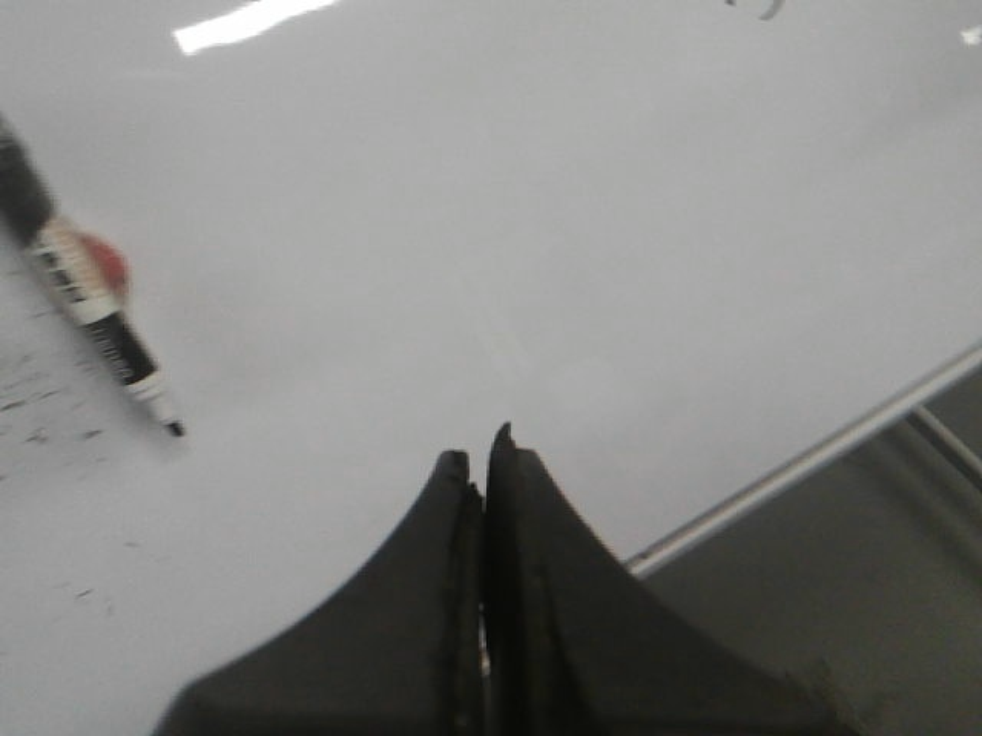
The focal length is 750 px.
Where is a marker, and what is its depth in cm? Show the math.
Location: (49, 238)
Endpoints: (53, 299), (99, 271)
Apparent size = √((99 - 53)² + (299 - 271)²) = 54 px
True size ≈ 1.9 cm
Distance = focal length × true size / apparent size = 750 × 1.9 / 54 = 26.4 cm
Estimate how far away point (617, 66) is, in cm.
35.8
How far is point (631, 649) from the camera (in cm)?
6.4
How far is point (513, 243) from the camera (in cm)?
36.5
